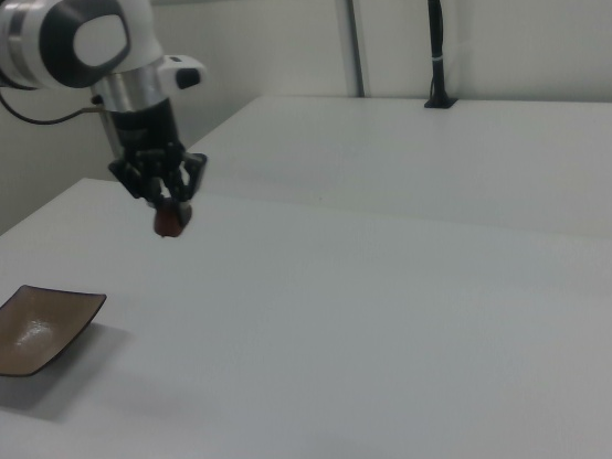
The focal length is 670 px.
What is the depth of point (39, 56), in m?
0.669
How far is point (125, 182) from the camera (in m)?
0.898
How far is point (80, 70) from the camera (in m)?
0.688
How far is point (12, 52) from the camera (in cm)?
68.4
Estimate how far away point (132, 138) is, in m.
0.821
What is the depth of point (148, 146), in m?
0.827
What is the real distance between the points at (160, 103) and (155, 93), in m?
0.039
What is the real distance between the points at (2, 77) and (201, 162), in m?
0.250
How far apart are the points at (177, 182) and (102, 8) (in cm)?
25.3
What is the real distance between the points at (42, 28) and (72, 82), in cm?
6.0
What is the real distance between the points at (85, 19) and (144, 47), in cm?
10.3
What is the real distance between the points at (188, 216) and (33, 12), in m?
0.331
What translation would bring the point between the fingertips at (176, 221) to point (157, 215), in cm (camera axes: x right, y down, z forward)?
-2.3, -0.7, -1.2
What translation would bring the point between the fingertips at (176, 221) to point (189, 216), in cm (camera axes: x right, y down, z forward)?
2.1, -0.6, -1.7
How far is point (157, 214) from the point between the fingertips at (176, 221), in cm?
2.8
